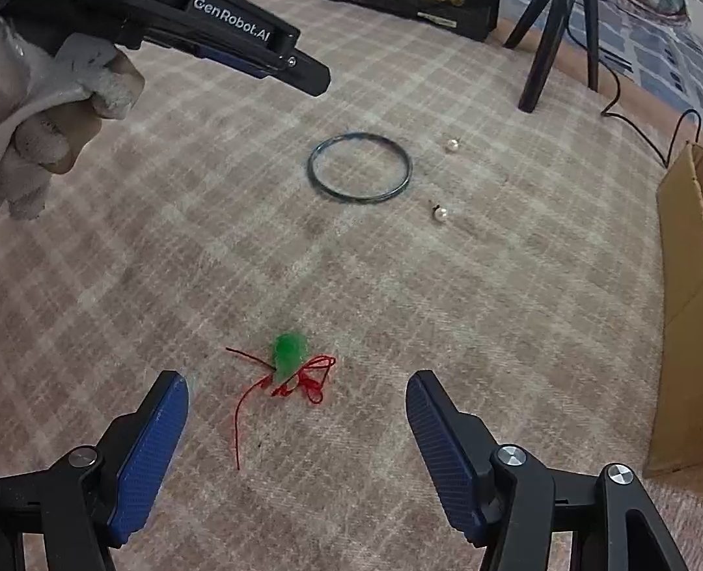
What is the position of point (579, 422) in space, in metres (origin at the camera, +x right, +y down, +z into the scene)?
(0.122, 0.072, 0.178)

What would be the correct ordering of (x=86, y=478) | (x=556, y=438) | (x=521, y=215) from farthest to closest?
(x=521, y=215)
(x=556, y=438)
(x=86, y=478)

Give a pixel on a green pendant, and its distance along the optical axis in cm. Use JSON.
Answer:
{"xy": [289, 351], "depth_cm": 18.9}

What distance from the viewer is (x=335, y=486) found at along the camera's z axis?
0.533 ft

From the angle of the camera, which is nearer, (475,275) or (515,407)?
(515,407)

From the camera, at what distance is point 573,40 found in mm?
456

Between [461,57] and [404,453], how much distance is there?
36.3 centimetres

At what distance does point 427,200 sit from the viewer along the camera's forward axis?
9.71 inches

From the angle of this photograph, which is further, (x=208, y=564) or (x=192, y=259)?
(x=192, y=259)

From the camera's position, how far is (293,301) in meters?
0.21

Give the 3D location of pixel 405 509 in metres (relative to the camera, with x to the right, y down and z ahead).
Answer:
(0.027, 0.099, 0.158)

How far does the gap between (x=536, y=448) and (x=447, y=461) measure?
12.0 cm

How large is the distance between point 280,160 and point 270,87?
9.5 centimetres

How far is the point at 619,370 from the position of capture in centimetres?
19.2

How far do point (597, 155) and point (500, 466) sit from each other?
0.32 meters

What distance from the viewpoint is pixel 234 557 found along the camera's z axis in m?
0.14

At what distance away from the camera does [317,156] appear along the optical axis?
262 millimetres

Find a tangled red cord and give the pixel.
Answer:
(298, 383)

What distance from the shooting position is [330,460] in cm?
16.8

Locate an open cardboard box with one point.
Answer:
(682, 309)
